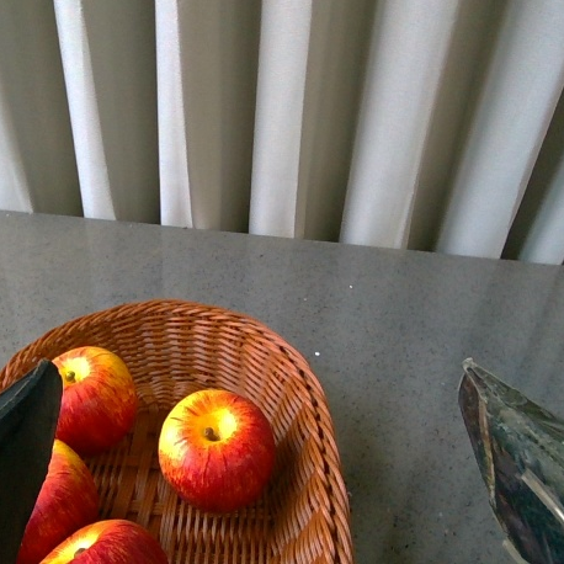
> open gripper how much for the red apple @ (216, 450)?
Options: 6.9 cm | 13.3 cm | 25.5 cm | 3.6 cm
6.9 cm
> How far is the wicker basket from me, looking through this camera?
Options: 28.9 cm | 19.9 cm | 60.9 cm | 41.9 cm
41.9 cm
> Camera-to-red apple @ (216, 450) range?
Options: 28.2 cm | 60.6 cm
28.2 cm
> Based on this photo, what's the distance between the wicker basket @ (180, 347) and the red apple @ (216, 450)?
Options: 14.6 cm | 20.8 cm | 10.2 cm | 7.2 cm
14.6 cm
